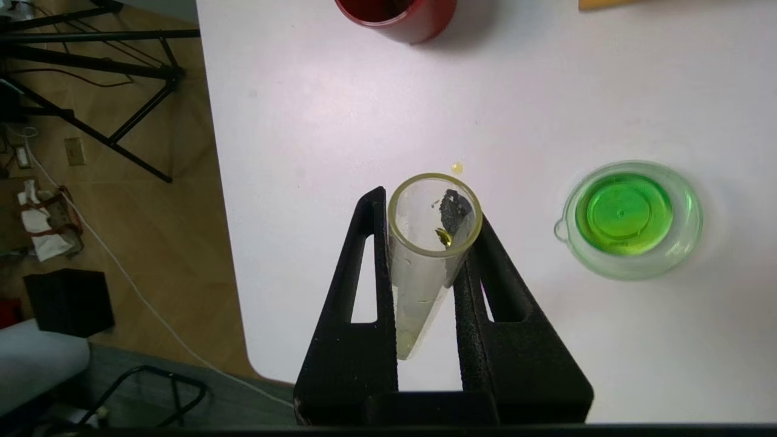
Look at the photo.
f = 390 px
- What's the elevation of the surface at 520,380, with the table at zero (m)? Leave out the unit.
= 0.300
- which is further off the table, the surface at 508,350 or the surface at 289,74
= surface at 508,350
